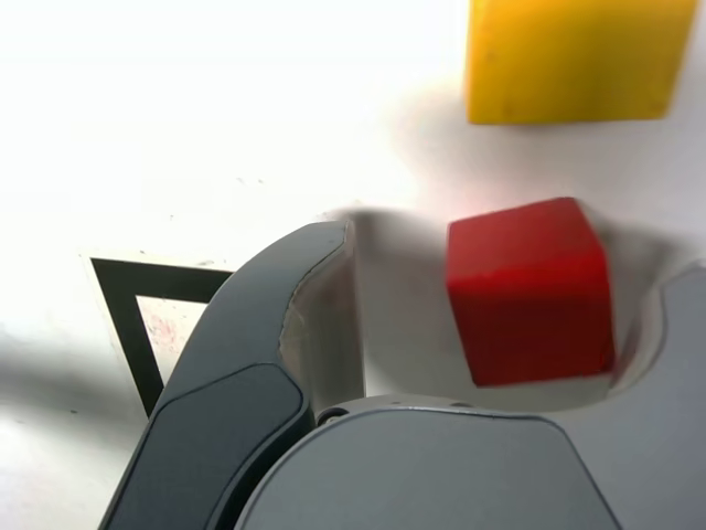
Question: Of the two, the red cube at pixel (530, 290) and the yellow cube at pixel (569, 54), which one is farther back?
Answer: the red cube

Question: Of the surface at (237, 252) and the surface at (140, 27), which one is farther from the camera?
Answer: the surface at (237, 252)

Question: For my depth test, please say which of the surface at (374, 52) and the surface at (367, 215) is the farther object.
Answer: the surface at (367, 215)

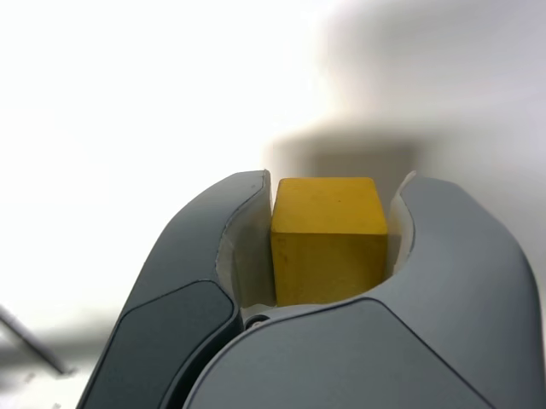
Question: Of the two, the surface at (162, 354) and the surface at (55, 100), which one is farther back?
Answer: the surface at (55, 100)

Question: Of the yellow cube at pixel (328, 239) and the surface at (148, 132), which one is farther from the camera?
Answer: the surface at (148, 132)

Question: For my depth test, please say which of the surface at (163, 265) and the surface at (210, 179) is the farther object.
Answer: the surface at (210, 179)

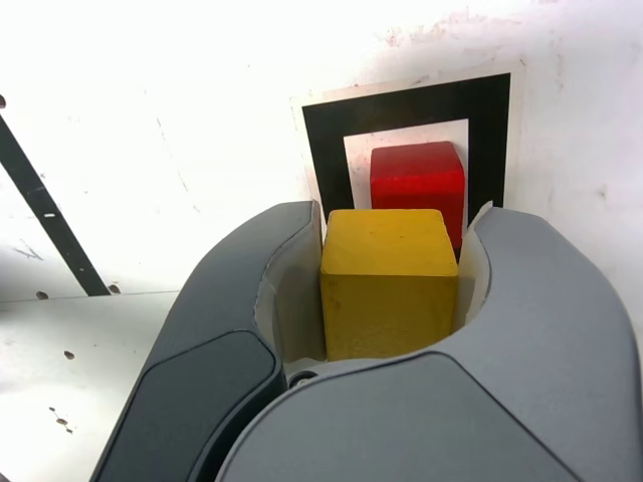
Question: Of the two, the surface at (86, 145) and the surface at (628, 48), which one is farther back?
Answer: the surface at (86, 145)

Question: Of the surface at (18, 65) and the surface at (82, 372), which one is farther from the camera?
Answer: the surface at (82, 372)

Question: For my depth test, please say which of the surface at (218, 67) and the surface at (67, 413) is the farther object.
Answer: the surface at (67, 413)

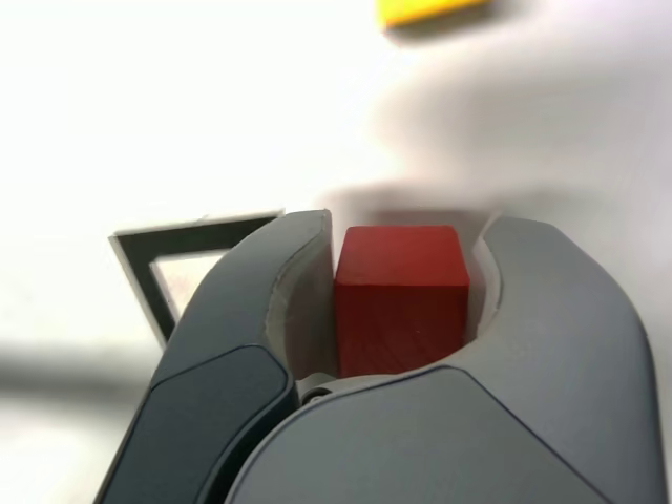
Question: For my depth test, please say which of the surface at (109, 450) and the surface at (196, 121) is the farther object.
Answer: the surface at (109, 450)

